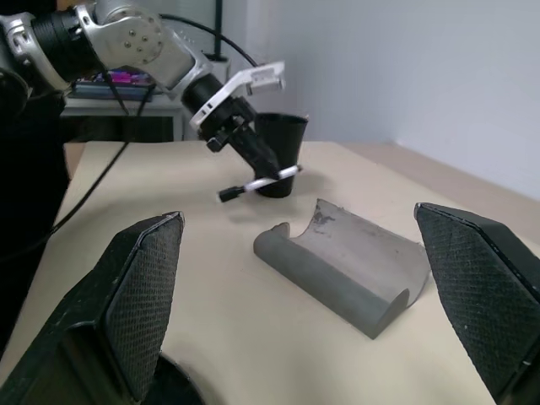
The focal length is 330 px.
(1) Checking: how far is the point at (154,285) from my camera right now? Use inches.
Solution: From the lens, the point at (154,285) is about 3.0 in away.
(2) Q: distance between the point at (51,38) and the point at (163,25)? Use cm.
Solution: The 3D distance between the point at (51,38) and the point at (163,25) comes to 9.9 cm.
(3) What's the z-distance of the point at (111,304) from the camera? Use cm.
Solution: From the lens, the point at (111,304) is about 5.9 cm away.
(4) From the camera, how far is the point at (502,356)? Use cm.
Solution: Measured from the camera, the point at (502,356) is 6.6 cm away.
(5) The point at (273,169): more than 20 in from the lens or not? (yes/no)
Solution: no
